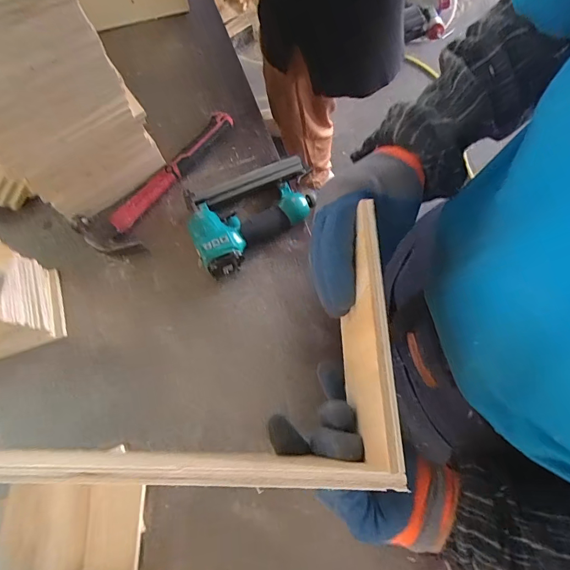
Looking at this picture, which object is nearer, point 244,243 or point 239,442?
point 239,442

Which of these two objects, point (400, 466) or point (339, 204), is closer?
point (400, 466)

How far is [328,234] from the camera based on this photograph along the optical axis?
0.302m

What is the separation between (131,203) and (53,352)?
10.44 inches

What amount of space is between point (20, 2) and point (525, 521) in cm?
65.1

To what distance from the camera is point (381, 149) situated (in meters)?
0.328

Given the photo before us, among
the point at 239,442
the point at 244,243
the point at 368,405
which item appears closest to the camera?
the point at 368,405

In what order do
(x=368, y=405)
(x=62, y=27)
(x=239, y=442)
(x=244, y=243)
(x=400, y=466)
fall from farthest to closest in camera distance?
(x=244, y=243) > (x=239, y=442) > (x=62, y=27) > (x=368, y=405) > (x=400, y=466)

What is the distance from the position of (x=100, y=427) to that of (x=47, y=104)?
432 mm

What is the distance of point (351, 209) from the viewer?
0.960ft

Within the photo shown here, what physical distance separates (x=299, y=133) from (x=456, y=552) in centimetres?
99.0

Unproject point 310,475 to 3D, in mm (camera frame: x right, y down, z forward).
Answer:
(15, 110, 219)

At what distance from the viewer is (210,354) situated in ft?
1.901

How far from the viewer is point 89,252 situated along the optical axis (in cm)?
64.4

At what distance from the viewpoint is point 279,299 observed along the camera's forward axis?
0.605m

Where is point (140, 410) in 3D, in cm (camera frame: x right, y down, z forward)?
(-21.1, 18.3, 55.1)

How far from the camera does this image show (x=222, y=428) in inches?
21.41

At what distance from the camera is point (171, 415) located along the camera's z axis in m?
0.551

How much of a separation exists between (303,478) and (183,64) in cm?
83.8

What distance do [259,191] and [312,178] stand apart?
2.424ft

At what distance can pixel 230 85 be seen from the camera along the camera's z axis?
820 millimetres

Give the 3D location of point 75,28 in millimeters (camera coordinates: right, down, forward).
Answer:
(-229, -281, 413)

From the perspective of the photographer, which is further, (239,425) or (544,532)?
(239,425)
